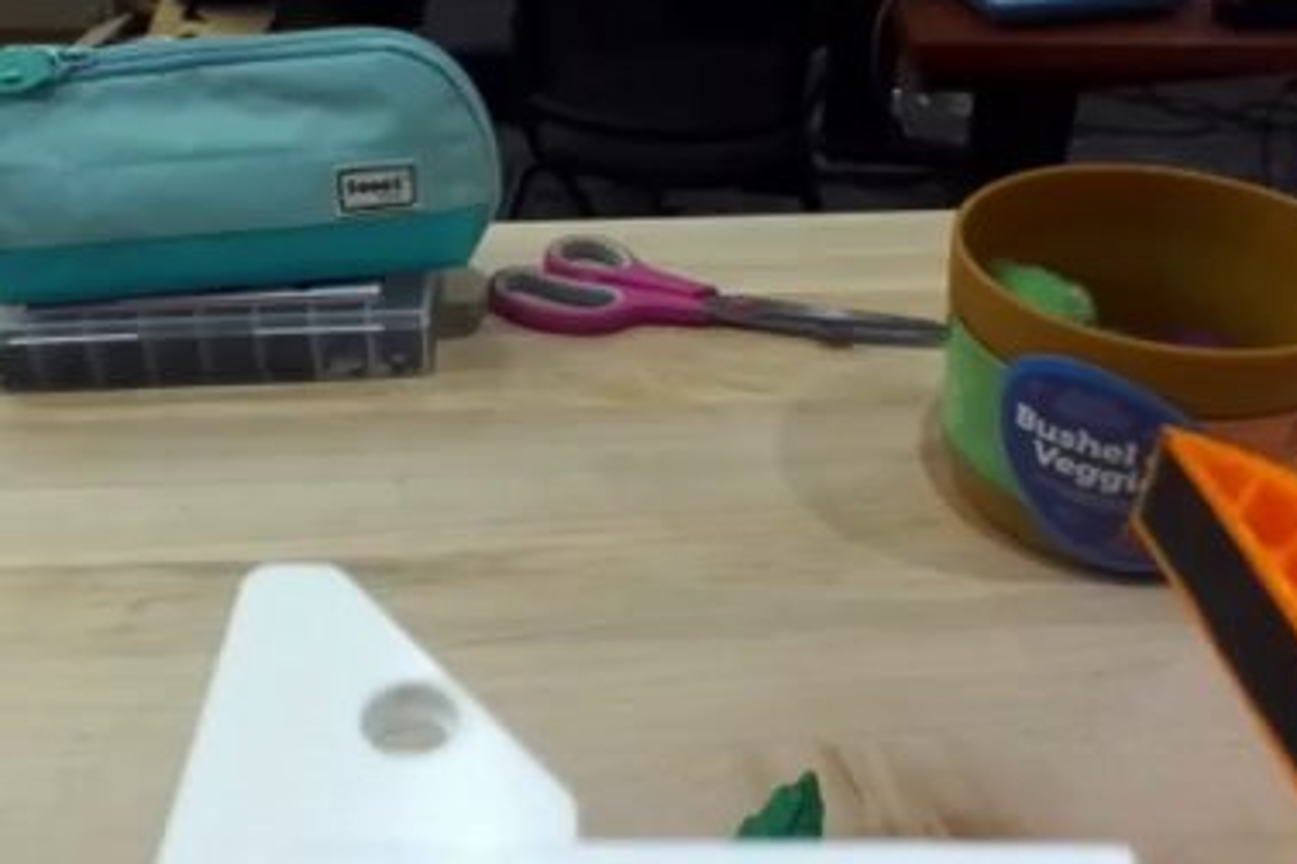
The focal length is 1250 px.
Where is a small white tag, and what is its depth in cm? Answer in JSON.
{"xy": [376, 187], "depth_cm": 56.7}
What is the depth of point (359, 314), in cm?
57.0
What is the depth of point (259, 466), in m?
0.508
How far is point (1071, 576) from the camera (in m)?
0.441
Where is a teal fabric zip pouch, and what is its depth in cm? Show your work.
Pixel: (184, 163)
Opposite edges: (197, 38), (212, 289)
Size in pixels = sqrt((212 - 197)^2 + (289 - 38)^2) = 251 px
Real size: about 11.3 cm
Depth = focal length * real size / size in pixels = 1250 * 11.3 / 251 = 56.3 cm
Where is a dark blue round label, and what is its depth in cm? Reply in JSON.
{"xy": [1085, 418], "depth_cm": 39.8}
